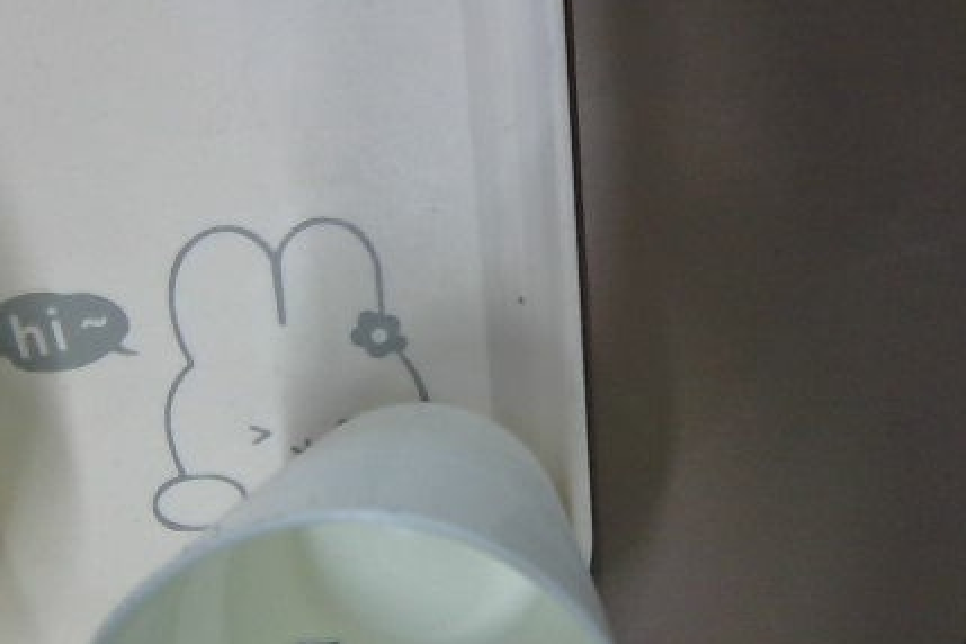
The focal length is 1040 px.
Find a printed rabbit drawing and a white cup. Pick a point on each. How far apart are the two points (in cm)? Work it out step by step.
Printed rabbit drawing: at (293, 345), depth ~ 21.0 cm
White cup: at (503, 627), depth ~ 22.2 cm
Offset across the image ~ 7.3 cm
Depth offset = 22.2 - 21.0 = 1.2 cm
Total distance = sqrt(offset across the image**2 + depth offset**2) = sqrt(7.3**2 + 1.2**2) = 7.4 cm
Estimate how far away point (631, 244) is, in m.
0.211
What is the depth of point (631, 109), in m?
0.205
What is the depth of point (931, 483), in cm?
22.3
